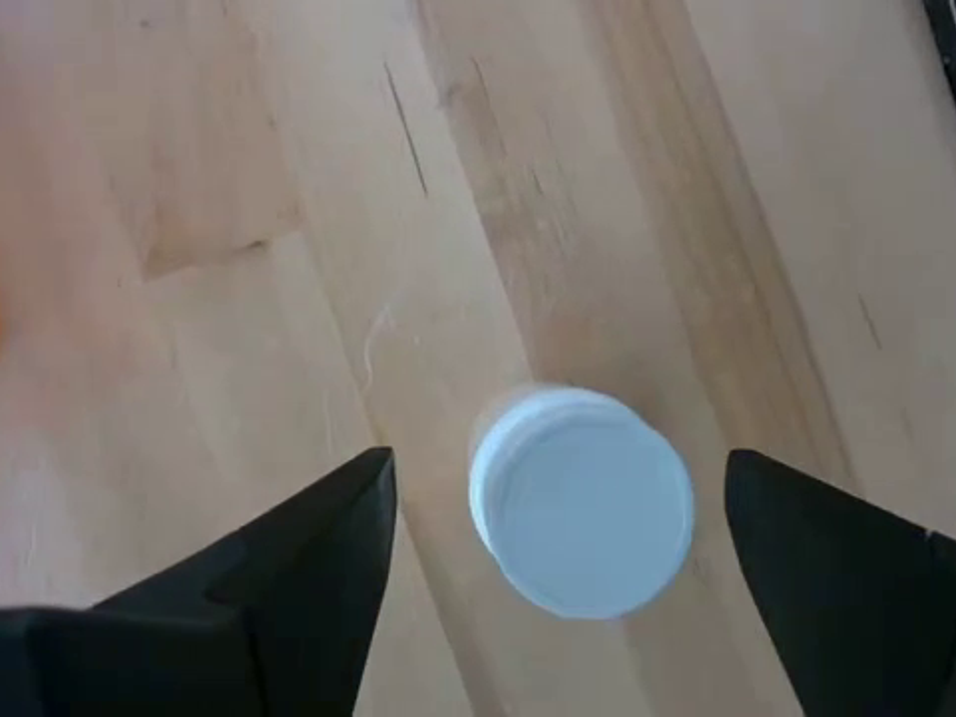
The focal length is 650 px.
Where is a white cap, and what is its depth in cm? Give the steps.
Position in the image: (582, 498)
Endpoints: (506, 575), (653, 429)
Size in pixels = √((653 - 506)² + (575 - 429)²) = 207 px
Physical size ≈ 3.6 cm
Depth = focal length · physical size / size in pixels = 650 · 3.6 / 207 = 11.3 cm
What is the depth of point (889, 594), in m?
0.07
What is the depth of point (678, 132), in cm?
18.2
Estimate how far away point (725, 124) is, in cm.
18.3
